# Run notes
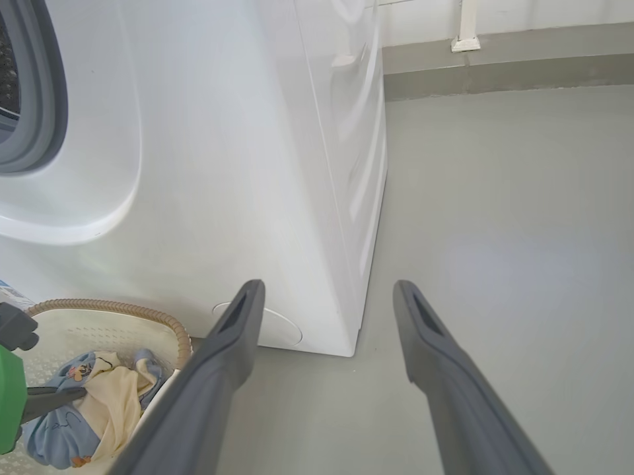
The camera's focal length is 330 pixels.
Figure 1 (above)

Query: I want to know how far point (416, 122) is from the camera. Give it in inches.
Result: 30.0 inches
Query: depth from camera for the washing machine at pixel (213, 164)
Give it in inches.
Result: 7.5 inches
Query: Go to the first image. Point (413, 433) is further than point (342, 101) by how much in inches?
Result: 2.6 inches
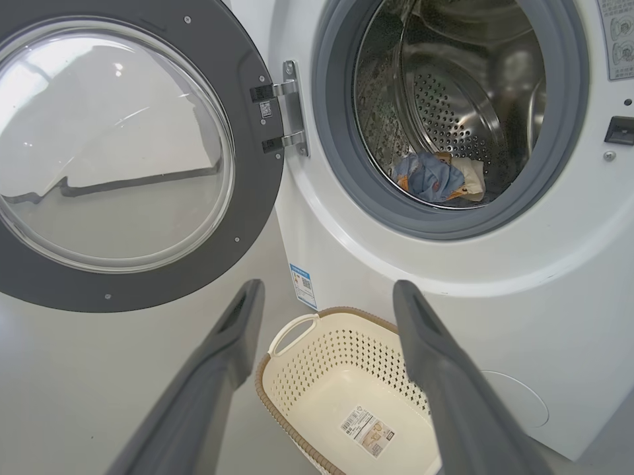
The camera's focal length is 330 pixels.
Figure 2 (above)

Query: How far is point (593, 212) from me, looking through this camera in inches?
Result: 11.1 inches
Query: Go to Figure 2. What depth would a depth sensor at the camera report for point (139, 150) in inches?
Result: 14.9 inches
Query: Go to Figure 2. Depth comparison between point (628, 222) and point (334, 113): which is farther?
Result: point (334, 113)
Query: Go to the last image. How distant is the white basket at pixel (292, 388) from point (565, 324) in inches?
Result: 15.7 inches
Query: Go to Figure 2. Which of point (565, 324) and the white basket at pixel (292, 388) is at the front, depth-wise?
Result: point (565, 324)
